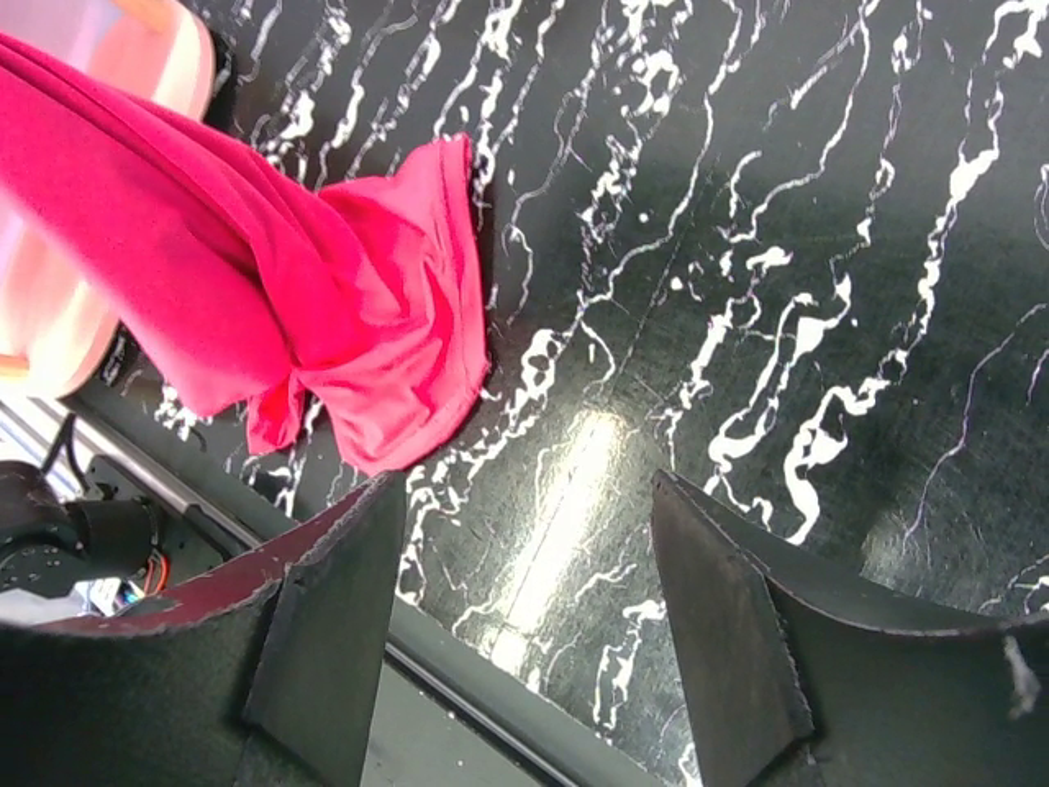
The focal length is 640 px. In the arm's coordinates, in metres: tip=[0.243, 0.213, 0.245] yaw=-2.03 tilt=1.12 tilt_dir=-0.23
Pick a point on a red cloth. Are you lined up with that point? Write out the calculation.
Red cloth: pixel (264, 291)
Where the gripper would land if it went straight down: (709, 510)
Gap right in the picture ≈ -0.210 m
Gap up in the picture ≈ 0.119 m
Picture right, in the arm's axes = (cos(yaw), sin(yaw)) = (cos(-2.03), sin(-2.03)) = (-0.443, -0.896)
Picture up, in the arm's axes = (-sin(yaw), cos(yaw)) = (0.896, -0.443)
Move = gap right × picture right + gap up × picture up = -0.210 × (-0.443, -0.896) + 0.119 × (0.896, -0.443) = (0.200, 0.135) m
New position = tip + move = (0.243, 0.213) + (0.200, 0.135) = (0.443, 0.348) m
Length of the move = √(0.200² + 0.135²) = 0.241 m
Lined up (within 0.02 m)? 0.241 ≥ 0.02, so no
